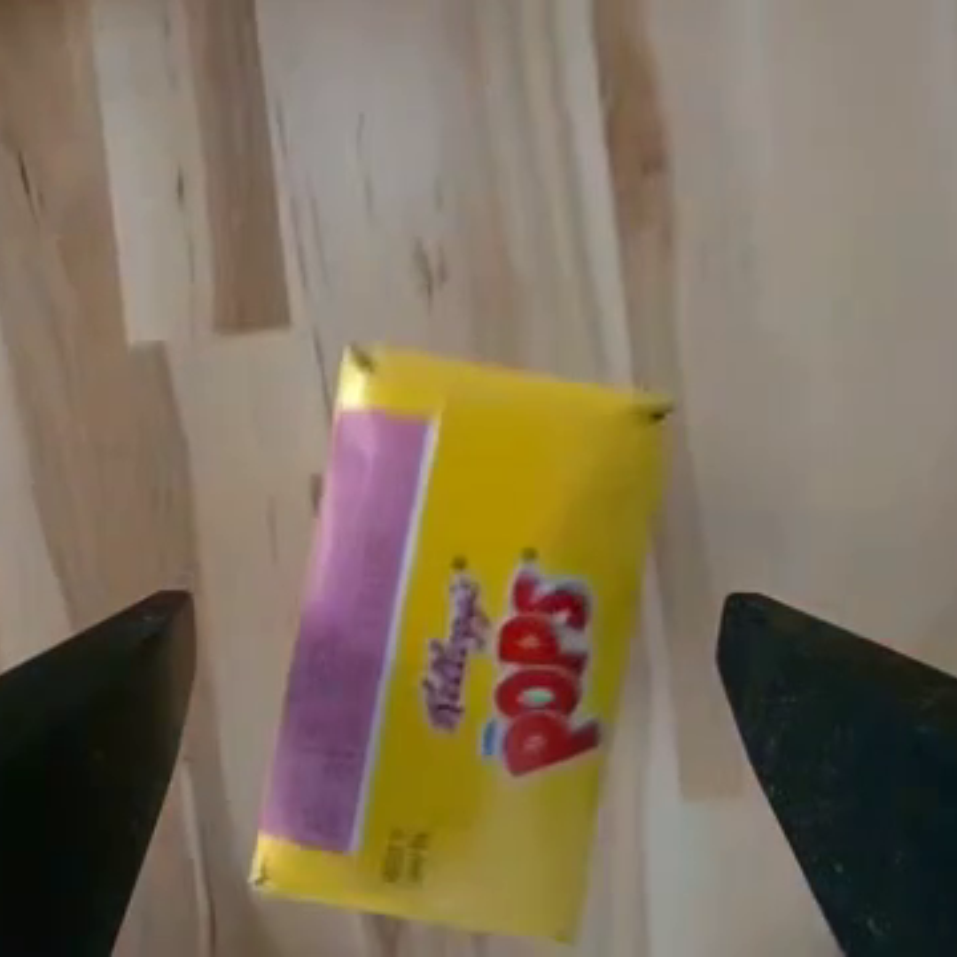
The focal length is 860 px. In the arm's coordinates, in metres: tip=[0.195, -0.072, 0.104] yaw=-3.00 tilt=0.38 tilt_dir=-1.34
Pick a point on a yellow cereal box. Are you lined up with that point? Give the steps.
Yellow cereal box: pixel (471, 647)
Where the gripper would land: (465, 625)
Gap right in the picture ≈ 0.001 m
Gap up in the picture ≈ -0.003 m
Picture right, in the arm's axes = (cos(yaw), sin(yaw)) = (cos(-3.00), sin(-3.00)) = (-0.990, -0.141)
Picture up, in the arm's axes = (-sin(yaw), cos(yaw)) = (0.141, -0.990)
Move = gap right × picture right + gap up × picture up = 0.001 × (-0.990, -0.141) + (-0.003) × (0.141, -0.990) = (-0.001, 0.003) m
Goal = tip + move = (0.195, -0.072) + (-0.001, 0.003) = (0.194, -0.069) m
Length of the move = √((-0.001)² + 0.003²) = 0.003 m
Lined up (within 0.02 m)? 0.003 < 0.02, so yes
